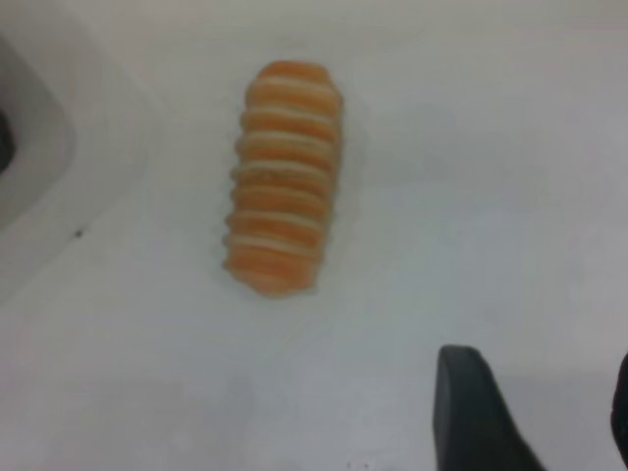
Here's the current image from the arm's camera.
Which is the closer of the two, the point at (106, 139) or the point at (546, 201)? The point at (546, 201)
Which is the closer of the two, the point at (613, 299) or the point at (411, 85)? The point at (613, 299)
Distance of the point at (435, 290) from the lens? 35.8 cm
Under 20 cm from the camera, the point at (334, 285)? No
